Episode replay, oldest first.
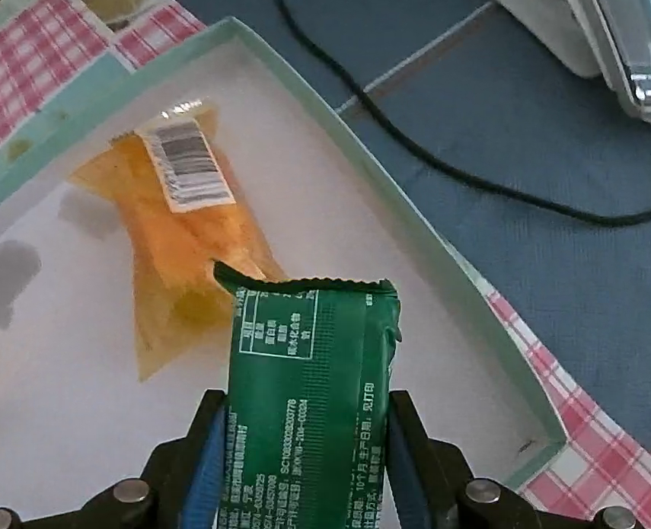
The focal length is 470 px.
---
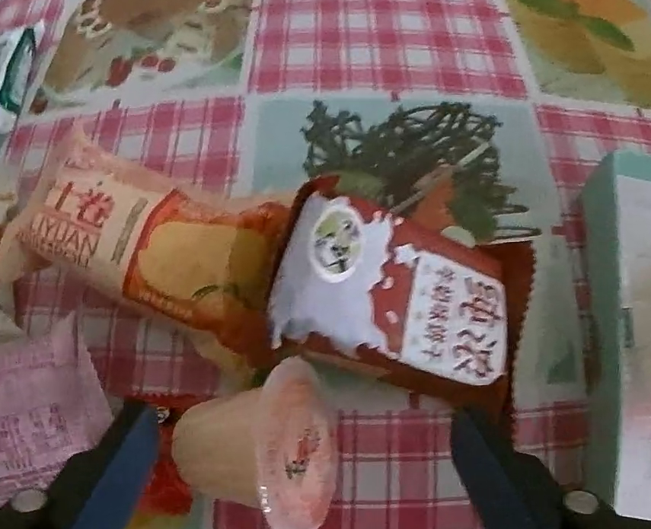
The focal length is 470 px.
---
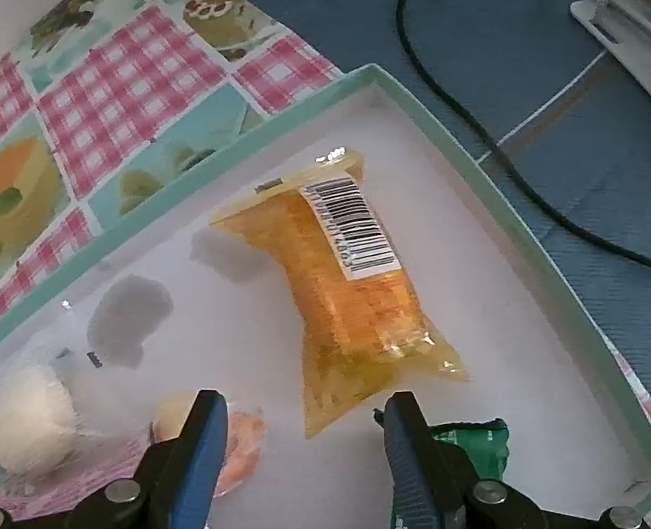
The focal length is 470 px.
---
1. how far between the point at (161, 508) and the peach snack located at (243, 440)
11.5 centimeters
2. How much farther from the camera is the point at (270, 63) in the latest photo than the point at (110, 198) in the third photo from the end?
7.7 centimeters
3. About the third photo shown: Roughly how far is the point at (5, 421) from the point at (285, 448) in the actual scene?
13.6 centimeters
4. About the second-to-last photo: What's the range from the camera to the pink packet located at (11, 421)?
10.4 centimeters
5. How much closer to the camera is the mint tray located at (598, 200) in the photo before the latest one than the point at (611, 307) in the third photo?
3.8 centimeters
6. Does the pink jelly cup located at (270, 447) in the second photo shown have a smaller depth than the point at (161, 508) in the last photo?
No
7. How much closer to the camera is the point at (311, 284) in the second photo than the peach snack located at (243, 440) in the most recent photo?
7.0 centimeters
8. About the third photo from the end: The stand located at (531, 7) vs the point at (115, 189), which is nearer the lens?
The point at (115, 189)
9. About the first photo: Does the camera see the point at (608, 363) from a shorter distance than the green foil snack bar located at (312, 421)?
No
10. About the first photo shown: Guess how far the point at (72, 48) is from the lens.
24.7 centimeters
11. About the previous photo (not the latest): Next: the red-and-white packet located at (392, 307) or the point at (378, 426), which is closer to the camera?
The red-and-white packet located at (392, 307)
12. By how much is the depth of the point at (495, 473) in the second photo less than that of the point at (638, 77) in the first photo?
8.7 centimeters
